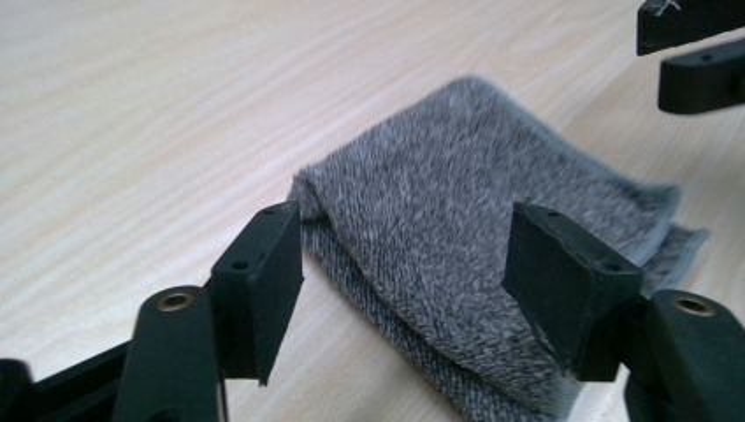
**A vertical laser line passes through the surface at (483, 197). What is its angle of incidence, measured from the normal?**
15°

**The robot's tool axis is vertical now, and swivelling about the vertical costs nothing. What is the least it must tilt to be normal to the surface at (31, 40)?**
0°

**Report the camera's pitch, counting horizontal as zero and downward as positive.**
54°

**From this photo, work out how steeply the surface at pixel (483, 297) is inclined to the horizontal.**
6°

